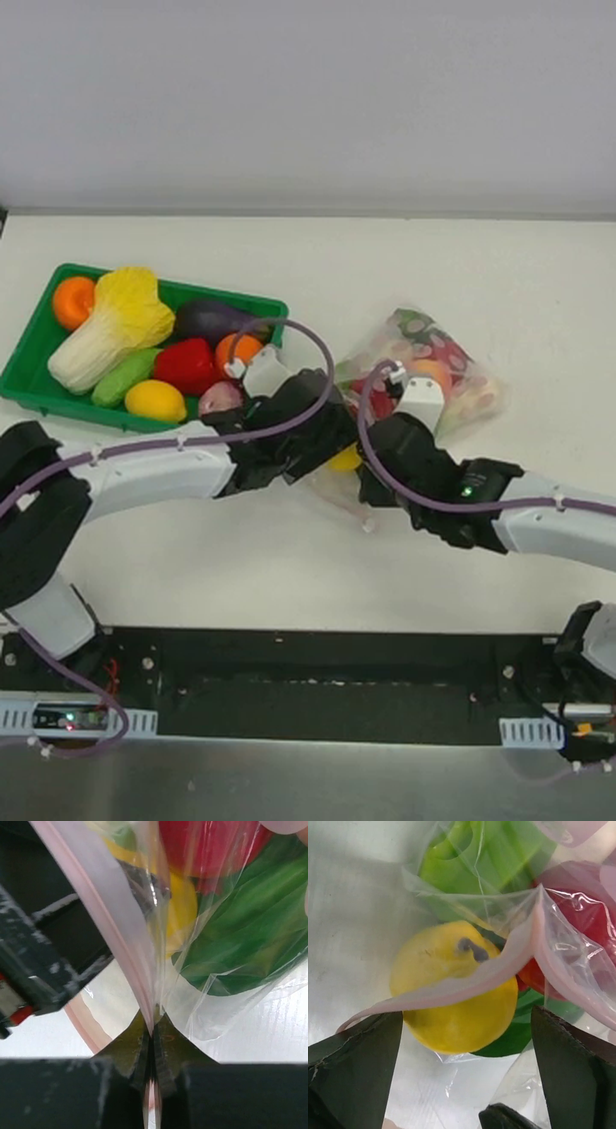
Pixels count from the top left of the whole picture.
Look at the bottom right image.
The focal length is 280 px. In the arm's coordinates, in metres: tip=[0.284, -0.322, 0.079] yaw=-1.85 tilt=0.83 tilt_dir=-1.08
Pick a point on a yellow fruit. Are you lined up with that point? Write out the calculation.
Yellow fruit: at (463, 1025)
Going straight down, the gripper lands at: (461, 1012)
Offset right in the image ≈ -0.010 m
Offset up in the image ≈ 0.002 m
Image right, in the arm's axes = (cos(yaw), sin(yaw)) = (cos(-1.85), sin(-1.85)) = (-0.276, -0.961)
Image up, in the arm's axes = (-sin(yaw), cos(yaw)) = (0.961, -0.276)
Move = offset right × image right + offset up × image up = -0.010 × (-0.276, -0.961) + 0.002 × (0.961, -0.276) = (0.005, 0.009) m
Goal = tip + move = (0.284, -0.322) + (0.005, 0.009) = (0.289, -0.313) m
Length of the move = √(0.005² + 0.009²) = 0.010 m
Lined up (within 0.02 m)? 0.010 < 0.02, so yes
